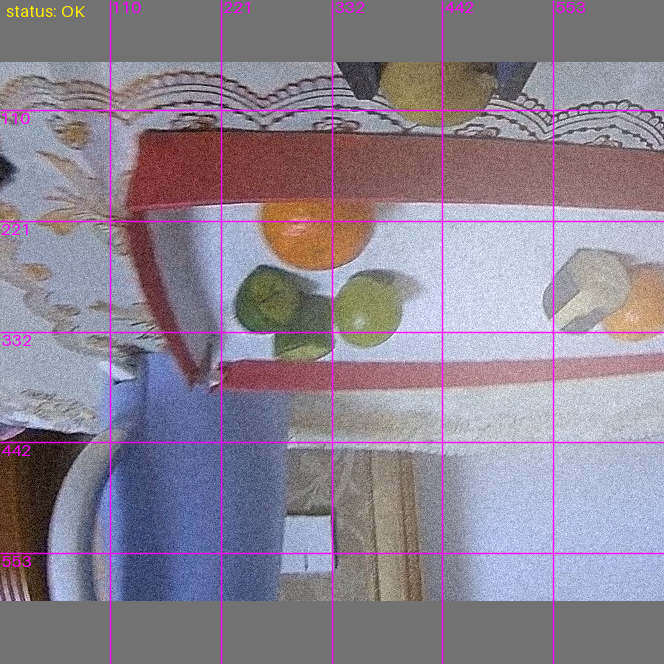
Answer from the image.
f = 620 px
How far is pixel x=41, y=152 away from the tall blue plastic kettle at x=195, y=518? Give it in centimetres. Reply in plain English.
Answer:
Pixel x=41, y=152 and the tall blue plastic kettle at x=195, y=518 are 25.7 cm apart.
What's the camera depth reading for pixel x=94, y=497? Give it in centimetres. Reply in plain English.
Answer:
Pixel x=94, y=497 has a depth from the camera of 35.9 cm.
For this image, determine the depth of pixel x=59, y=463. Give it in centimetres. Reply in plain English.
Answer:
The camera depth at pixel x=59, y=463 is 104.4 cm.
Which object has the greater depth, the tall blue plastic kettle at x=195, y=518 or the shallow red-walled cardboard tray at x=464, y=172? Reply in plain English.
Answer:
Out of the tall blue plastic kettle at x=195, y=518 and the shallow red-walled cardboard tray at x=464, y=172, the one further from the camera is the tall blue plastic kettle.
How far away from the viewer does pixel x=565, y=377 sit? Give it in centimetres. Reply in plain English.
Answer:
From the lens, pixel x=565, y=377 is about 38.0 cm away.
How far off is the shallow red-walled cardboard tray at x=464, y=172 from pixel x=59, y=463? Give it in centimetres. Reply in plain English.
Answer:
The Euclidean distance from pixel x=59, y=463 to the shallow red-walled cardboard tray at x=464, y=172 measures 104.7 cm.
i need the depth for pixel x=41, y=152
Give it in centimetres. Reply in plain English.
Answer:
The picture puts pixel x=41, y=152 at a depth of 22.8 cm.
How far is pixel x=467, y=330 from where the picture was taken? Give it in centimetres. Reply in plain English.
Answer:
The distance between the lens and pixel x=467, y=330 is 37.5 cm.
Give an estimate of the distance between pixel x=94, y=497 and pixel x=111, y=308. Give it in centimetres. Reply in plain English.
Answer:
The actual distance between pixel x=94, y=497 and pixel x=111, y=308 is close to 11.8 cm.
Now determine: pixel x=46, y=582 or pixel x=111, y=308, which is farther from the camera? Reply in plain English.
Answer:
Between pixel x=46, y=582 and pixel x=111, y=308, the one lying at greater depth is pixel x=46, y=582.
